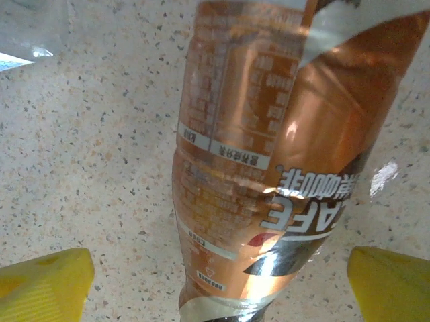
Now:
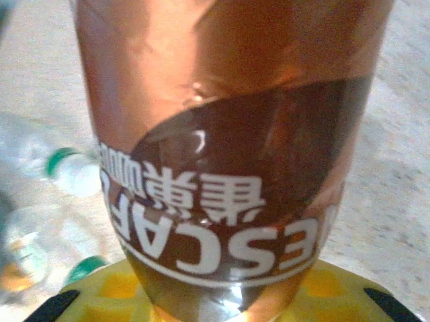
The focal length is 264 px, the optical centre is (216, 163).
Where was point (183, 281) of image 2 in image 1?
moved
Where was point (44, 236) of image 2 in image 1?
out of view
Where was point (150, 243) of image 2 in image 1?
moved
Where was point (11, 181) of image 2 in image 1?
out of view
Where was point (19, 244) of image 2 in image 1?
out of view
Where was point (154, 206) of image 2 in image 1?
moved
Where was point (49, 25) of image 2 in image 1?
out of view
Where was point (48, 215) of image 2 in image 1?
out of view
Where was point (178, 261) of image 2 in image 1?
moved
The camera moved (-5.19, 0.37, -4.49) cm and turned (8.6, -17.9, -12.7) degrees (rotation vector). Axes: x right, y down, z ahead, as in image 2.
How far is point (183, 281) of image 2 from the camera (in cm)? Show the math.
Match in image 1: it moved, so can't triangulate
Depth ~ 5.3 cm
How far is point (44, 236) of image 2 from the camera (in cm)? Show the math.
Match in image 1: out of view, so can't triangulate
Depth ~ 35.6 cm
